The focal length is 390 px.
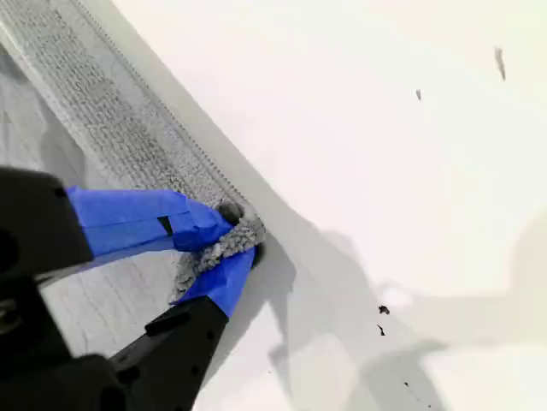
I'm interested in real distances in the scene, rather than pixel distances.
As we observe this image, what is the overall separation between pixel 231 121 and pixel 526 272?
11.8 centimetres

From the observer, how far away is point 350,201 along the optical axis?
0.144 m

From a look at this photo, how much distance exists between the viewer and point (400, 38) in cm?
12.0

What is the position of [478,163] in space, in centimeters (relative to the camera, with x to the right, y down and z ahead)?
(6.3, -1.3, 12.1)

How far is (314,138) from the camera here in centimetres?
14.3

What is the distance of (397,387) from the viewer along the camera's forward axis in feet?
0.515

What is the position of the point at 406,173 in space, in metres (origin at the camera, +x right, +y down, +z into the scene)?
(0.044, -0.011, 0.132)

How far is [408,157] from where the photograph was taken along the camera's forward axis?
130 millimetres

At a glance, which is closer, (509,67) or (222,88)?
(509,67)

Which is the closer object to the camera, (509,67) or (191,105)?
(509,67)

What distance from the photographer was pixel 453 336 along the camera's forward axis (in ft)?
0.463

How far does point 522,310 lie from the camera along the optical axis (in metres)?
0.128

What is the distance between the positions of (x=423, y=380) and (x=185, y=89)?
5.94 inches

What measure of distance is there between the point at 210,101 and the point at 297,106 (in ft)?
0.126

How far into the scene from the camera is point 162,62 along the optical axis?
6.43 inches

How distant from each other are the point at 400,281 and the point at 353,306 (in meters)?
0.023

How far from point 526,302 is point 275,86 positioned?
0.113m

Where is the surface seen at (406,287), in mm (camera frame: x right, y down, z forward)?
(48, 30, 144)

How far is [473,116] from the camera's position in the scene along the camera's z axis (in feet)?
0.387

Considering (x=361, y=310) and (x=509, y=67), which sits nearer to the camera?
(x=509, y=67)
